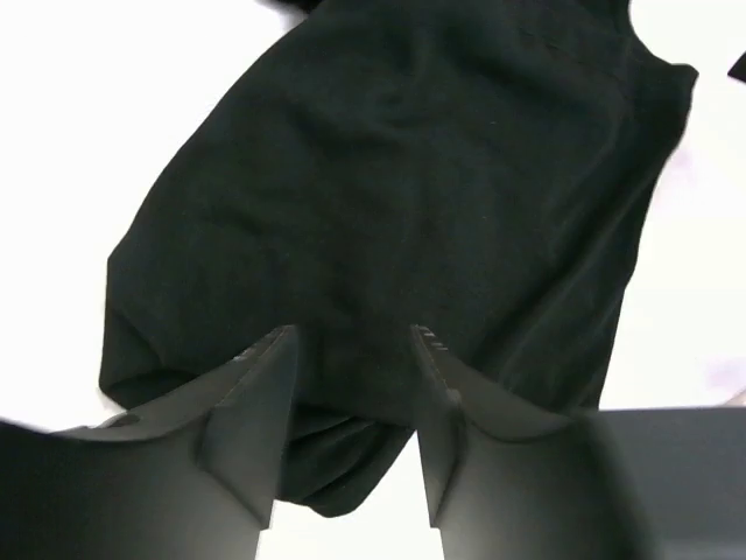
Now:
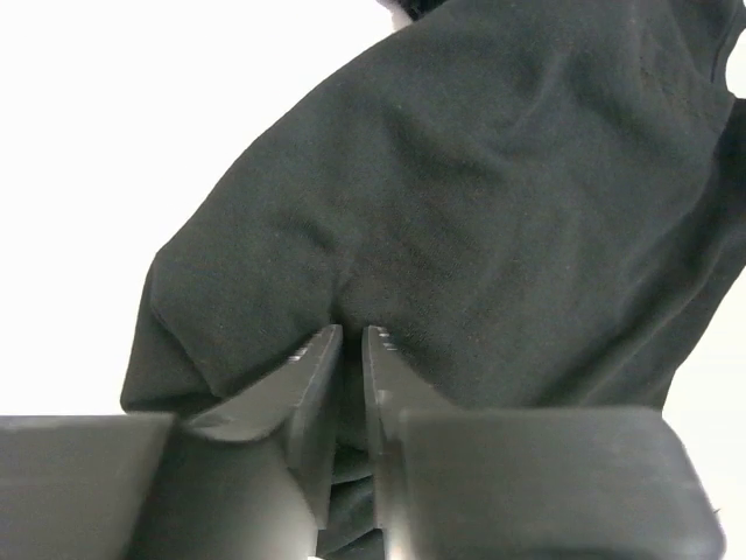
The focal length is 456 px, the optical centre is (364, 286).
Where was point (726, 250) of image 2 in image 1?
[648, 185]
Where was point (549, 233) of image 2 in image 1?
[462, 188]
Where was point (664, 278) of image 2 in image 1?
[590, 218]
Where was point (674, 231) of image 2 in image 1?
[593, 173]
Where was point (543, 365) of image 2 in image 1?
[477, 310]
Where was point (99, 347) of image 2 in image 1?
[61, 330]
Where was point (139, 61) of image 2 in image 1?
[62, 82]
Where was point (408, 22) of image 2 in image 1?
[301, 17]
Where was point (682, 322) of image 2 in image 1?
[615, 258]
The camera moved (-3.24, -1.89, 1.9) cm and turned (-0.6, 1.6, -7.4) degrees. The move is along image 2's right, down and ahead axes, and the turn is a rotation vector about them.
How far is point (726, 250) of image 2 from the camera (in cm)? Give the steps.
In image 1: (648, 185)
Lens distortion: small
Corrected for the turn = (648, 185) rotated by (0.6, -1.6, 7.4) degrees = (642, 218)
Parallax in x = 642 - 726 = -84 px
Pixels from centre = 642 - 364 = 278 px
Depth = (focal length * move right - pixels from centre * move ahead) / parallax = (456 * (-3.24) - 278 * 1.9) / (-84) = (-1477.44 - 528.2) / (-84) = -2005.64 / (-84) = 23.9 cm
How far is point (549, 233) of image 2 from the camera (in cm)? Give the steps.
In image 1: (462, 188)
Lens distortion: small
Corrected for the turn = (462, 188) rotated by (0.6, -1.6, 7.4) degrees = (461, 196)
Parallax in x = 461 - 549 = -88 px
Pixels from centre = 461 - 364 = 97 px
Depth = (focal length * move right - pixels from centre * move ahead) / parallax = (456 * (-3.24) - 97 * 1.9) / (-88) = (-1477.44 - 184.3) / (-88) = -1661.74 / (-88) = 18.9 cm
